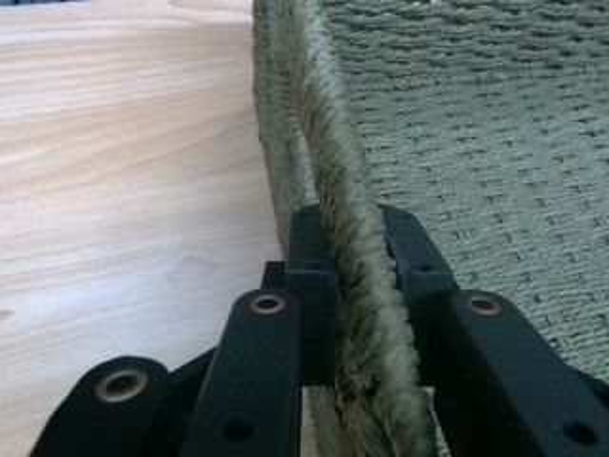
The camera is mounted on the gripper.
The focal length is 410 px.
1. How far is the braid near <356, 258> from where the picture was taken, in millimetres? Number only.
79
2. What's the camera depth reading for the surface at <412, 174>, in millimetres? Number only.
209
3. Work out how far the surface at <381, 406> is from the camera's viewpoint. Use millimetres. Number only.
68
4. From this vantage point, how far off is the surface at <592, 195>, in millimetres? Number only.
209
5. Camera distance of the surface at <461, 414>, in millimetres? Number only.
64
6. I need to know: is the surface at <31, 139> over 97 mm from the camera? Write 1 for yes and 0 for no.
1
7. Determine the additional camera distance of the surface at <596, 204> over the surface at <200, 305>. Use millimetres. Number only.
31
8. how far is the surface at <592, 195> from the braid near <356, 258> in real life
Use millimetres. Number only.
192
